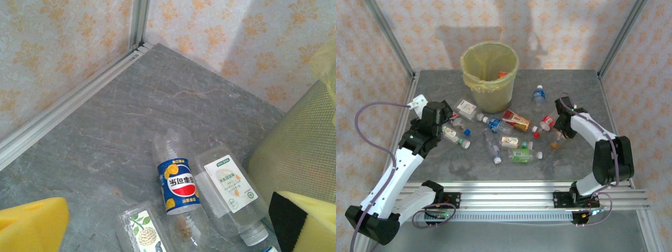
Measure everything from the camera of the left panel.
Measured from the camera, the blue-labelled bottle located at [178, 186] is 32.0 centimetres away.
Out of the bin located at [299, 147] and the white-labelled bottle located at [229, 183], closest to the camera is the bin.
From the white-labelled bottle located at [229, 183] to the blue-labelled bottle located at [178, 186] it is 9.4 centimetres.
The depth of the surface at [143, 27] is 60.8 centimetres.
From the viewpoint of this photo, the surface at [290, 214] is 7.7 centimetres away.
The bin located at [299, 147] lies at a distance from the surface at [290, 214] of about 25.1 centimetres.
